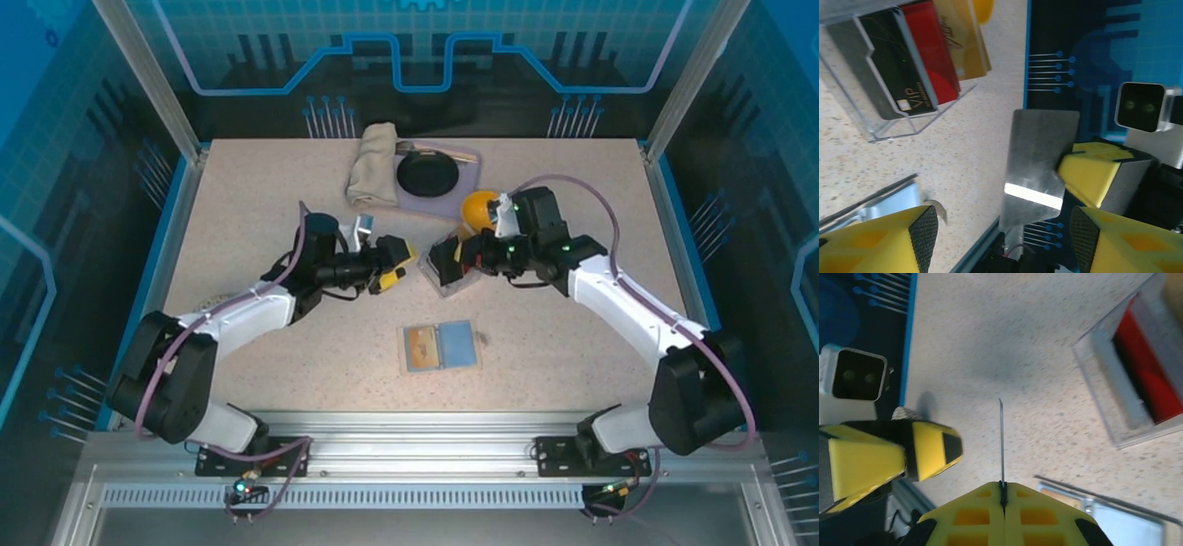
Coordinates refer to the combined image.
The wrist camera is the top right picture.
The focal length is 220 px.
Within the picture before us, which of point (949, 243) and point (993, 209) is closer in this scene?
point (949, 243)

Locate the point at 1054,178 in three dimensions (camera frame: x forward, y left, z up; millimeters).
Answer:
(162, -39, -31)

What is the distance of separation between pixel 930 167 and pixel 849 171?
0.110 m

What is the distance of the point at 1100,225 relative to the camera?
0.071 metres

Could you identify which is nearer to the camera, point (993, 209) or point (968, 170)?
point (968, 170)

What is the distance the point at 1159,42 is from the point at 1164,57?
0.044 m

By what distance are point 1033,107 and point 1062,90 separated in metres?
0.107

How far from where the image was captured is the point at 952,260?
0.368 metres

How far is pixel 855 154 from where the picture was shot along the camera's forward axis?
0.651 ft

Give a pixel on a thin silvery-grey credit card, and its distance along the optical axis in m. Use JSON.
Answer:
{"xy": [1038, 165], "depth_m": 0.152}

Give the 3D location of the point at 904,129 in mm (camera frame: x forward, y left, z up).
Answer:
(250, 109, 8)

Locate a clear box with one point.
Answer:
(893, 128)

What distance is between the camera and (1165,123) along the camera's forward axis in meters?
0.179

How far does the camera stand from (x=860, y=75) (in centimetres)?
19.4

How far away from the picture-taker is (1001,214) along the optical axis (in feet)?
0.500

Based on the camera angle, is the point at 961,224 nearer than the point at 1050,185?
No

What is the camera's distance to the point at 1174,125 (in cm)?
18.2

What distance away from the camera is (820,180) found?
0.173 meters

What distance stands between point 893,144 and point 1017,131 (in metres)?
0.161
